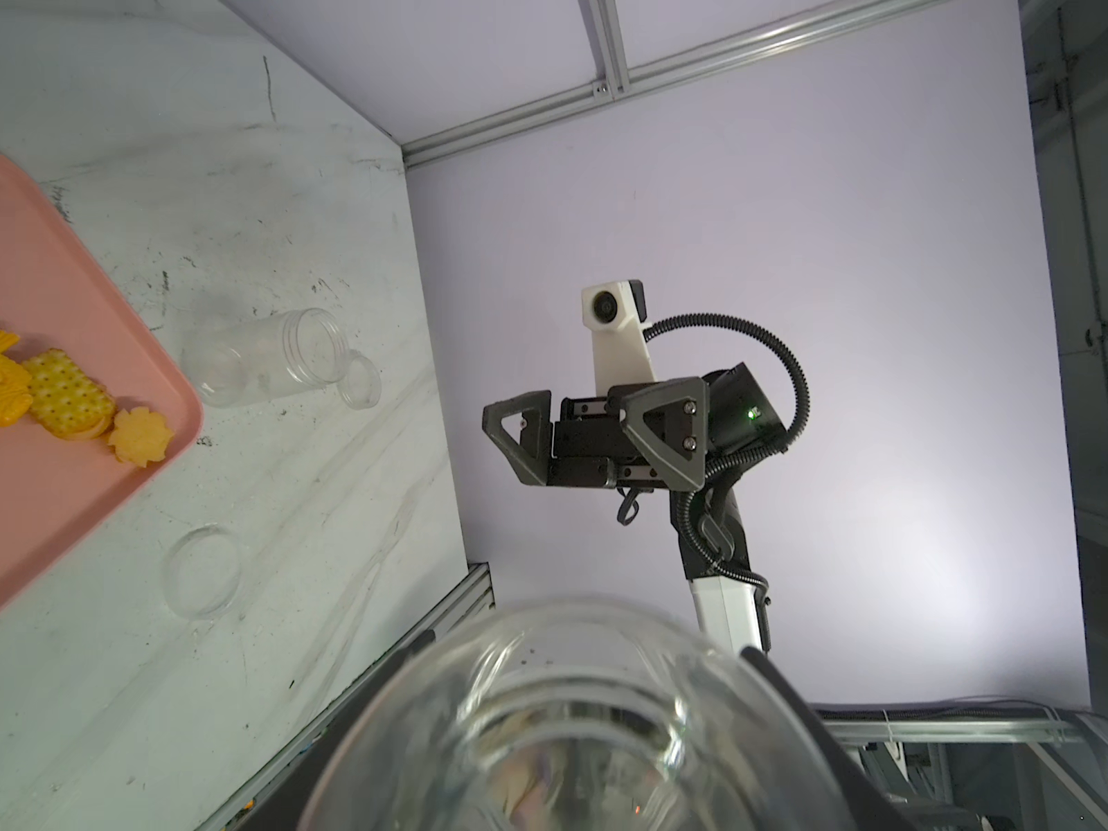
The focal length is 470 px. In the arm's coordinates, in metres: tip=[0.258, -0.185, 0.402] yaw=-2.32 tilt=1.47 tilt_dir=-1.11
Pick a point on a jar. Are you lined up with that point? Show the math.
Jar: pixel (575, 720)
Spot straight below the gripper: (581, 673)
Error right in the picture: about -0.015 m
Error up in the picture: about -0.010 m
Picture right, in the arm's axes = (cos(yaw), sin(yaw)) = (cos(-2.32), sin(-2.32)) = (-0.681, -0.732)
Picture up, in the arm's axes = (-sin(yaw), cos(yaw)) = (0.732, -0.681)
Move = error right * picture right + error up * picture up = -0.015 * (-0.681, -0.732) + (-0.010) * (0.732, -0.681) = (0.003, 0.018) m
Goal = tip + move = (0.258, -0.185) + (0.003, 0.018) = (0.261, -0.167) m
Length of the move = sqrt(0.003^2 + 0.018^2) = 0.018 m
Lined up (within 0.02 m)? 0.018 < 0.02, so yes
